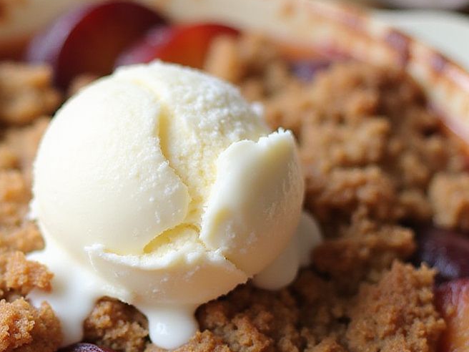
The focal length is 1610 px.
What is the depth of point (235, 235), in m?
0.318
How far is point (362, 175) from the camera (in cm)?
35.0
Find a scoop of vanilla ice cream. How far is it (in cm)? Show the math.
Location: (165, 198)
Edges: (31, 212), (301, 183)
Span in the image = √((301 − 31)² + (212 − 183)²) = 272 px
Real span ≈ 5.5 cm
Depth = focal length × real span ÷ span in the image = 1610 × 5.5 ÷ 272 = 32.6 cm
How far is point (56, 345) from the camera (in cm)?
32.1
